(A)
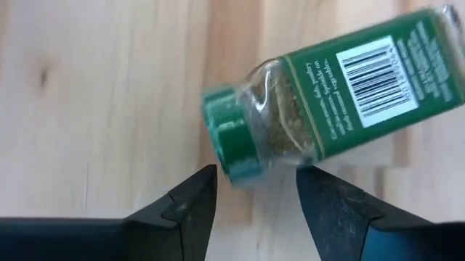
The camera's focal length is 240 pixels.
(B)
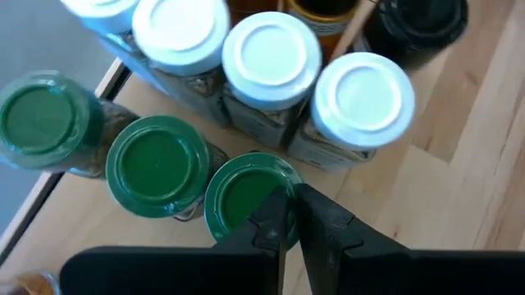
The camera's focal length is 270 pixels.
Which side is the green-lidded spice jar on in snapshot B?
left
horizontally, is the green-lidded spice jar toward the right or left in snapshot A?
right
